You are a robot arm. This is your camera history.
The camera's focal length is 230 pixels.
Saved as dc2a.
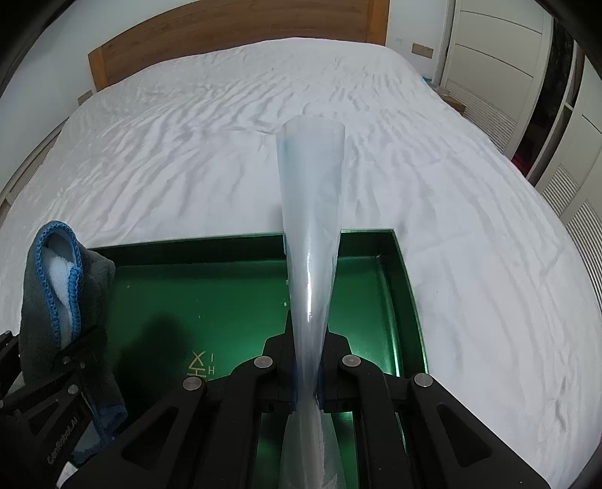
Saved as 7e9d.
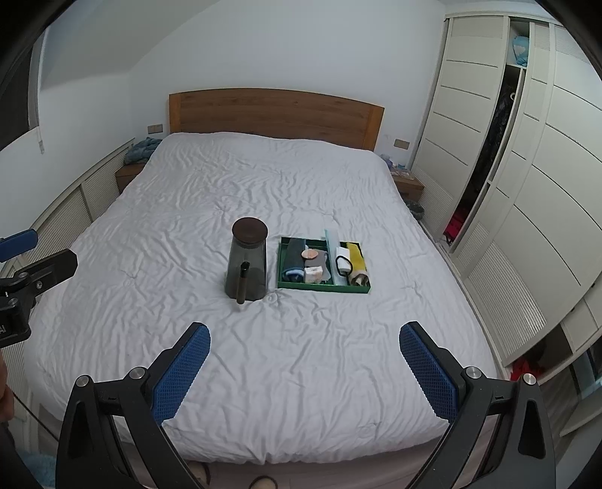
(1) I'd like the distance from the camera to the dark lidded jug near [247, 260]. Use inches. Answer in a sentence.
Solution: The depth is 23.7 inches.
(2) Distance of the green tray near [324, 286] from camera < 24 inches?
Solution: No
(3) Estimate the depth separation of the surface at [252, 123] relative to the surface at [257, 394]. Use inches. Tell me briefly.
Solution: About 46.1 inches further away.
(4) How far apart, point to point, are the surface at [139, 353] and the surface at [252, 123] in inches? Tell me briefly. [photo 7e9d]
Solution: 70.5 inches
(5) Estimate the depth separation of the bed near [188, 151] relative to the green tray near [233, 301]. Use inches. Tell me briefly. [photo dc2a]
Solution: 5.6 inches, approximately.
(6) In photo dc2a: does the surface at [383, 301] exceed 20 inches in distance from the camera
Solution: No
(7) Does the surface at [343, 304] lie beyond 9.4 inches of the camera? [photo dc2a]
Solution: No
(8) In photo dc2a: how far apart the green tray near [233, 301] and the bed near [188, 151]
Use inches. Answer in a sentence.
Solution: I get 11.2 inches.
